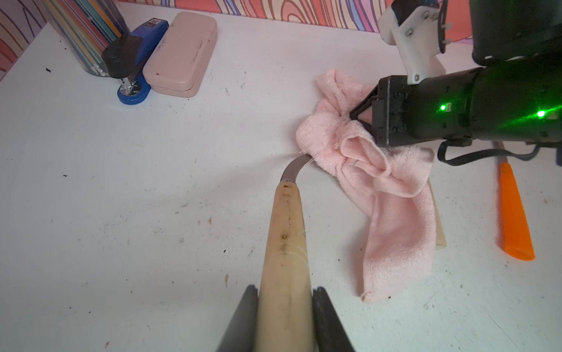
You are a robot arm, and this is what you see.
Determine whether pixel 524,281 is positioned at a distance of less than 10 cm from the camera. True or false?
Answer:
False.
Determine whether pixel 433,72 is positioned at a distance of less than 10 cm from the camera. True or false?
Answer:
False.
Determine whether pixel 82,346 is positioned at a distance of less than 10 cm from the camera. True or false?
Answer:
False.
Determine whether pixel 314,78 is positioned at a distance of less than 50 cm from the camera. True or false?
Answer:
True.
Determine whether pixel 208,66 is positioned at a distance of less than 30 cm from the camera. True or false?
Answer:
False.
